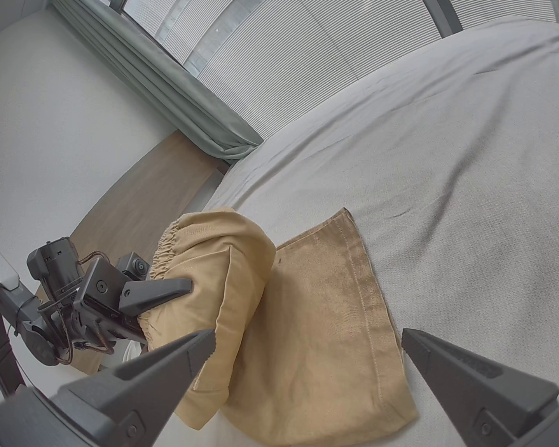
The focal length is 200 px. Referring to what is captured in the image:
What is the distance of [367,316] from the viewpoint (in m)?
0.167

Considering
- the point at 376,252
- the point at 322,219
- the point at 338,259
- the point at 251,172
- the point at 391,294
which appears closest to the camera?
the point at 391,294

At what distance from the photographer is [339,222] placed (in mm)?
259

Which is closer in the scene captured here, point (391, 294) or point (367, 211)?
point (391, 294)

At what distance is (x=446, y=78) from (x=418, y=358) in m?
0.565

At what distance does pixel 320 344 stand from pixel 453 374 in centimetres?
16.3

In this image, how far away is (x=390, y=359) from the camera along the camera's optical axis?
127 mm

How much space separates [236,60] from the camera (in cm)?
103.1

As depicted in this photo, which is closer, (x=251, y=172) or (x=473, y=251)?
(x=473, y=251)

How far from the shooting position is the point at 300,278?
10.45 inches

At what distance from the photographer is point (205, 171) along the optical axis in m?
1.329

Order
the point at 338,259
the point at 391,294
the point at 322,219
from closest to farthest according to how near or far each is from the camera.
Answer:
1. the point at 391,294
2. the point at 338,259
3. the point at 322,219

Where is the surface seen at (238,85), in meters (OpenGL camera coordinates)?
(-0.280, 0.877, -1.149)

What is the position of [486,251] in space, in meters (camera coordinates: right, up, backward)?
(0.170, -0.022, -0.113)

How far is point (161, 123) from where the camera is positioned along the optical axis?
122.6cm

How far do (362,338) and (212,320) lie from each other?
0.431ft

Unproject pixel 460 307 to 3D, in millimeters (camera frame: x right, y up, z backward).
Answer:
(137, -65, -109)

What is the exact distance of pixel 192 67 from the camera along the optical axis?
111.6cm

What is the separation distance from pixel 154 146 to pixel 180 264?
129.4 cm

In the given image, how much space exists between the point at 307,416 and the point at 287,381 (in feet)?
0.149

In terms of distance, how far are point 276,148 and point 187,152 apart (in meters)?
0.722

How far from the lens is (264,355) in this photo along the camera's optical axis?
8.82 inches

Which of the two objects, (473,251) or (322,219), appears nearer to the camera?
(473,251)
